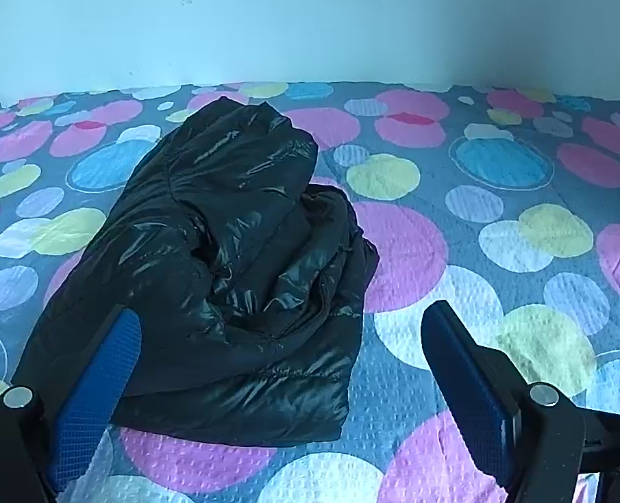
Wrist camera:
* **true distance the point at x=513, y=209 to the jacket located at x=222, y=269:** 389 mm
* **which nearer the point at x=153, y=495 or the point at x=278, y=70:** The point at x=153, y=495
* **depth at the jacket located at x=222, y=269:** 234 mm
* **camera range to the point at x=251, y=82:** 834 mm
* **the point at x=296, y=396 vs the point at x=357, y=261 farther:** The point at x=357, y=261
